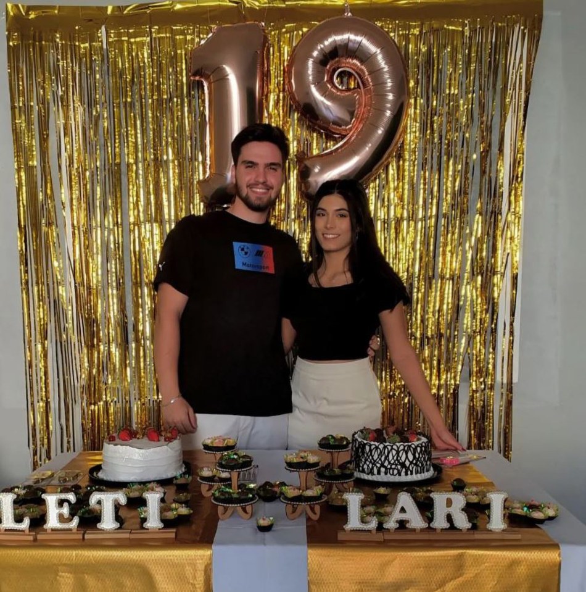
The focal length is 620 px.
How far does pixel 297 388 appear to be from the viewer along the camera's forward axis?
6.35ft

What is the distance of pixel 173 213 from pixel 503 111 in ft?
4.12

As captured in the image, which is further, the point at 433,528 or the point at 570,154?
the point at 570,154

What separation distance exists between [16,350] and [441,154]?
5.74 feet

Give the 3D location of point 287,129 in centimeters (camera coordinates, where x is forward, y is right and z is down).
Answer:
(228, -2, -61)

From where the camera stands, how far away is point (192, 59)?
2133mm

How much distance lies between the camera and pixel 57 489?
4.09ft

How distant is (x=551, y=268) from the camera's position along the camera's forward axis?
2299mm

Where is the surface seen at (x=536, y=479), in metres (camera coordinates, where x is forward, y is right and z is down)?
(2.38, 0.93, 0.70)

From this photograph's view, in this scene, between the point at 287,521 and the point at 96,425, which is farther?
the point at 96,425

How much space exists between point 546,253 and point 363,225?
2.66 feet

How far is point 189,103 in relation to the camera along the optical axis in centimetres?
228

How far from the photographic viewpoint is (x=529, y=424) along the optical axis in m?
2.36

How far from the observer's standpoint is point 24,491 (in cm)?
118

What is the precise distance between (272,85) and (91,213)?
816 mm

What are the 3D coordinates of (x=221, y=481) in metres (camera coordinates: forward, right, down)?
(1.18, -0.14, 0.35)

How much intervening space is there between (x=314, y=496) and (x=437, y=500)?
0.21 metres

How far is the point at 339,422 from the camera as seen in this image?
6.09ft

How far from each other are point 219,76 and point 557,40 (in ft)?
4.02

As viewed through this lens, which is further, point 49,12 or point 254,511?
point 49,12

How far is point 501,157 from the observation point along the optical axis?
2240 mm
